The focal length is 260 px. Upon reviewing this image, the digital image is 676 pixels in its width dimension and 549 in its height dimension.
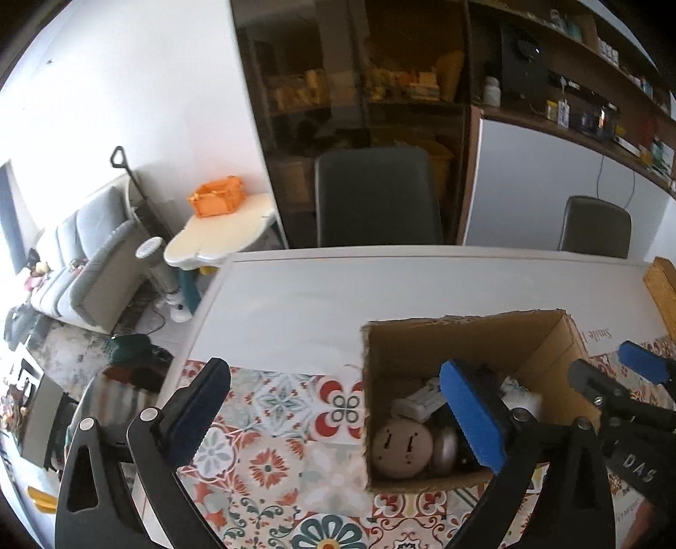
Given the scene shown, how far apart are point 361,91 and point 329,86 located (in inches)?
5.00

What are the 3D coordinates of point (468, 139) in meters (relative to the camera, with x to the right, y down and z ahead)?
(0.516, -0.569, 0.789)

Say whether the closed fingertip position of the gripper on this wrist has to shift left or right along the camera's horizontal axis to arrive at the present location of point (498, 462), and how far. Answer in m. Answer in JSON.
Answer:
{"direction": "right", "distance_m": 0.051}

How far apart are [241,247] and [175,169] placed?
941 millimetres

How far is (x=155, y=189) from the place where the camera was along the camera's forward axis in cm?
147.5

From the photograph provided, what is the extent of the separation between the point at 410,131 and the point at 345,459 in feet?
3.609

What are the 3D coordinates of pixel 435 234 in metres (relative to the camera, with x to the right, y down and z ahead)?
(0.335, -0.175, 0.807)

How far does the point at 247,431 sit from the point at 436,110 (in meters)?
1.160

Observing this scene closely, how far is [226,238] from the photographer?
1.152 meters

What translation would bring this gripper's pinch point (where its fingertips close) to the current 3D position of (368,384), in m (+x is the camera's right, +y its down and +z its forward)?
(0.027, 0.043, 0.067)

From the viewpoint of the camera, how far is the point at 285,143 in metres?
0.966

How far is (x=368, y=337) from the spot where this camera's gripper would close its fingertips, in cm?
10.0

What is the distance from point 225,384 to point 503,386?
1.101ft

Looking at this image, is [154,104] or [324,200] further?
[154,104]

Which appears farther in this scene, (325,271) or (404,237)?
(404,237)

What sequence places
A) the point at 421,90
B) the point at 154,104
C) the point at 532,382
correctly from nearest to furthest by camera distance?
the point at 532,382, the point at 421,90, the point at 154,104

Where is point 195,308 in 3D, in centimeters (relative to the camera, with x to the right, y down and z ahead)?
(-83.6, 13.0, 139.2)

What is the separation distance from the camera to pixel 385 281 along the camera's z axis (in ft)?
1.587

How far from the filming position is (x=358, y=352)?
0.387 metres

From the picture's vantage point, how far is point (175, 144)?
123.7 centimetres

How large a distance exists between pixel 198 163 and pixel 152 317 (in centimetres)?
110.9

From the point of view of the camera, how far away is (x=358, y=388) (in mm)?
345

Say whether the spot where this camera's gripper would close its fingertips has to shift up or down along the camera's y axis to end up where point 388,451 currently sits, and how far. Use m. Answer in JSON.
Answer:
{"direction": "down", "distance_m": 0.132}

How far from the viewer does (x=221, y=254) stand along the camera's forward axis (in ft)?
3.497

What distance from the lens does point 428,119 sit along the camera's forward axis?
0.845 m

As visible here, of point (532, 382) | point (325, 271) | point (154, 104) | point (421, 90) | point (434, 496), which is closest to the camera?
point (434, 496)

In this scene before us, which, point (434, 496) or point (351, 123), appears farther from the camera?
point (351, 123)
